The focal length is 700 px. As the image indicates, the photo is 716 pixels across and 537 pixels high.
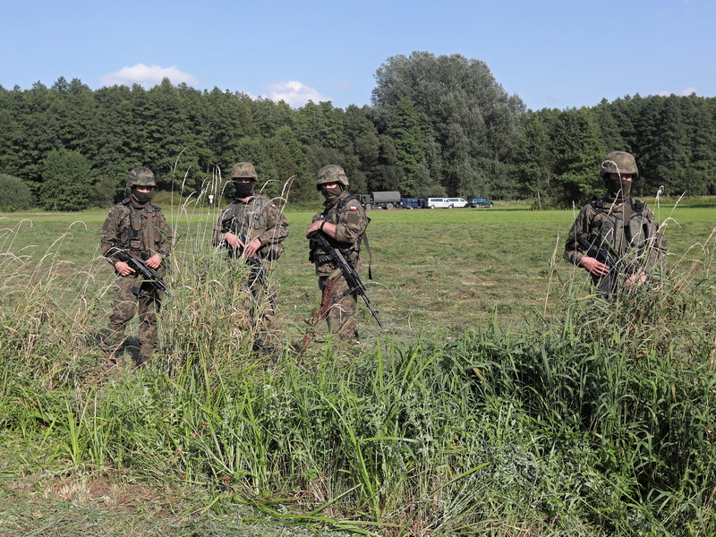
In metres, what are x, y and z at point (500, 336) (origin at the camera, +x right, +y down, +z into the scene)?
(0.87, 0.41, 4.29)

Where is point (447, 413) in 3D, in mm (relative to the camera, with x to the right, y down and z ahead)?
(482, 779, 3772)

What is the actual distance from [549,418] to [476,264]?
14607 millimetres

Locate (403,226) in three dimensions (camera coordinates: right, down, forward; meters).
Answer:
(2.36, -2.17, 36.76)

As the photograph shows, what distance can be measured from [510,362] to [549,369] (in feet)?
0.92

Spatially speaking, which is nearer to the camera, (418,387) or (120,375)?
(418,387)

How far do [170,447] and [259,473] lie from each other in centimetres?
65

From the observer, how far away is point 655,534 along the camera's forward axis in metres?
3.28

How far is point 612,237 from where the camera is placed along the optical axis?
5.56 m

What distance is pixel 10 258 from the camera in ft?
19.4

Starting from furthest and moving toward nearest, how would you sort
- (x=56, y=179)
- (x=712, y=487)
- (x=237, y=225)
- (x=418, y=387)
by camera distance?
(x=56, y=179), (x=237, y=225), (x=418, y=387), (x=712, y=487)

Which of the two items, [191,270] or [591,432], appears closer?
[591,432]

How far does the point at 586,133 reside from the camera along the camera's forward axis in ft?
258

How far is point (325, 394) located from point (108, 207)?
229 ft

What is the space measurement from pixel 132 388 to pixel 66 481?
2.49ft

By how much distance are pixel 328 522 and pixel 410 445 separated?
56cm

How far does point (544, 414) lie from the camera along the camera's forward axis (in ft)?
12.7

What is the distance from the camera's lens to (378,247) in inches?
964

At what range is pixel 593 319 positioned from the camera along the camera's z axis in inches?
159

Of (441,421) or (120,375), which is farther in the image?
(120,375)

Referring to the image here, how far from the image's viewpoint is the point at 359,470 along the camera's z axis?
3.50 m

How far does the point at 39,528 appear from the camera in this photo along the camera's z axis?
3416 millimetres

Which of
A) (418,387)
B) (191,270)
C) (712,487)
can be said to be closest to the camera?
(712,487)
